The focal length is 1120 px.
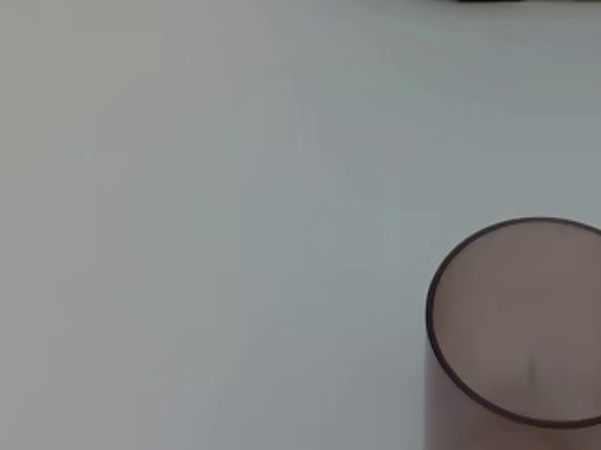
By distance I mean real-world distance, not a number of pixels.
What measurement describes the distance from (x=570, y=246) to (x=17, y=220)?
226mm

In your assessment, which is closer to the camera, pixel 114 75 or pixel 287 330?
pixel 287 330

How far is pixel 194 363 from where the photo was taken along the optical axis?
1.323 feet

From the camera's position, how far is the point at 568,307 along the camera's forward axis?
1.090ft

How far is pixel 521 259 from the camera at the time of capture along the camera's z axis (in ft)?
1.061

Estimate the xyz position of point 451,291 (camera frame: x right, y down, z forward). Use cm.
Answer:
(4.2, 1.9, 31.5)

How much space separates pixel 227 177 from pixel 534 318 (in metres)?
0.159

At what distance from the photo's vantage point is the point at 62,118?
1.572 feet

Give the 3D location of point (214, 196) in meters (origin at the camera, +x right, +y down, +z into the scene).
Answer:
(-0.033, -0.011, 0.450)

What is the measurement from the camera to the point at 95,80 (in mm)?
492

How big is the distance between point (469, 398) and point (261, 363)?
0.431 ft

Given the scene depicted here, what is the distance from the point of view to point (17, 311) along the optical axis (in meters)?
0.421

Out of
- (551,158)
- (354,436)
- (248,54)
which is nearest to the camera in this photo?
(354,436)

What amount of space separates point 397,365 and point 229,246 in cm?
8.2

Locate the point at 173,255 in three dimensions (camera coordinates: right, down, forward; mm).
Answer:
(-47, 12, 433)

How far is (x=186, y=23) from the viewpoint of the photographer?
0.511 metres

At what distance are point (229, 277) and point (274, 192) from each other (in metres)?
0.044

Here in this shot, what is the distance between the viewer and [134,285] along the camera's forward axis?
425mm

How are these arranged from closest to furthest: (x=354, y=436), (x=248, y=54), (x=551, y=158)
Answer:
(x=354, y=436) → (x=551, y=158) → (x=248, y=54)

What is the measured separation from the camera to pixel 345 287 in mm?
419

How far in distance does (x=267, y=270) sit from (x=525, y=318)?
0.117 meters

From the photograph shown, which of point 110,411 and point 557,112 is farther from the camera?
point 557,112

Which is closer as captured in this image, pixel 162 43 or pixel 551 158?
pixel 551 158
